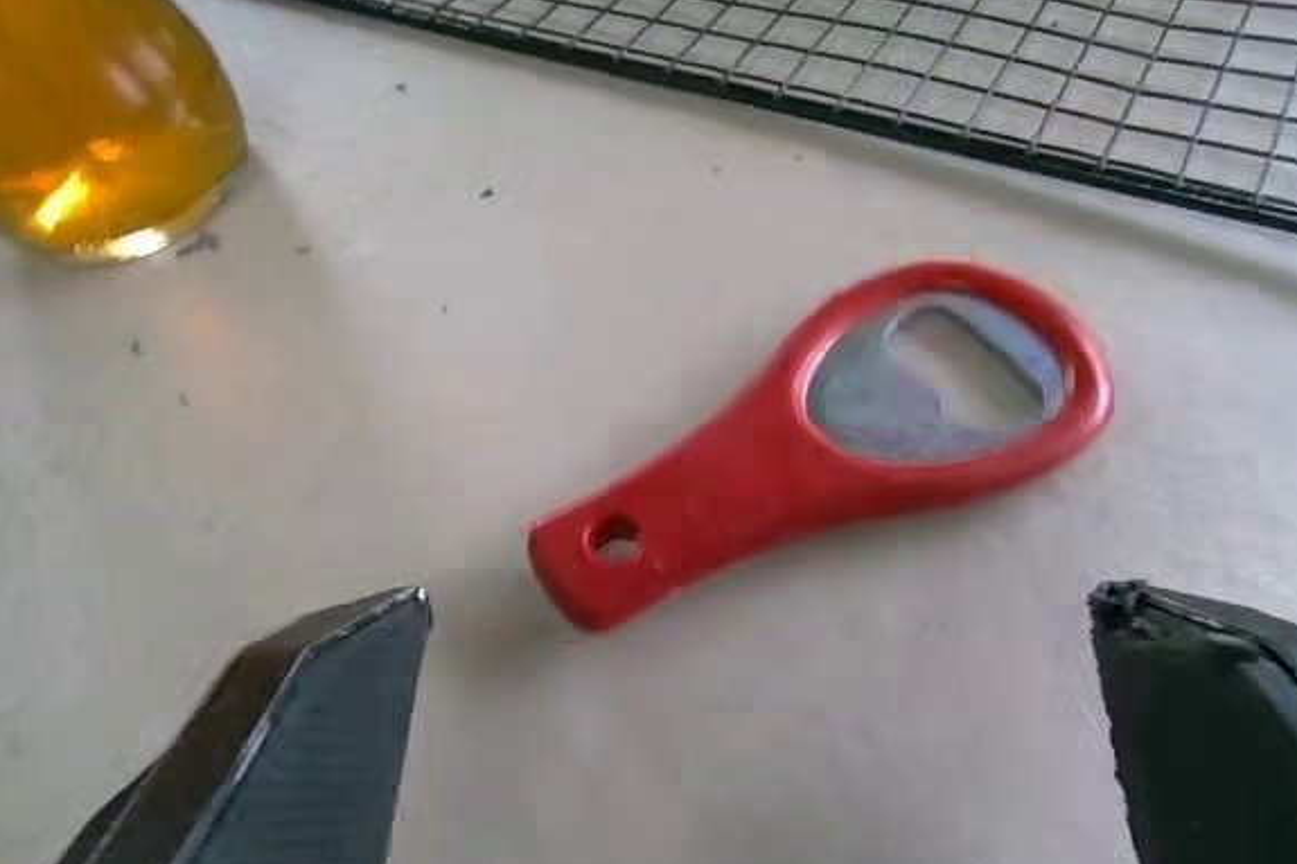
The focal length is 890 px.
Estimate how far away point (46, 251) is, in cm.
19.1
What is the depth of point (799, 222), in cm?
17.1
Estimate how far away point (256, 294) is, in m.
0.182
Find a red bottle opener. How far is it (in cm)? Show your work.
Position in the image: (813, 452)
Endpoints: (533, 526), (1086, 331)
Span in the image = √((1086 − 533)² + (526 − 331)²) = 586 px
Real span ≈ 9.3 cm
Depth = focal length × real span ÷ span in the image = 890 × 9.3 ÷ 586 = 14.1 cm
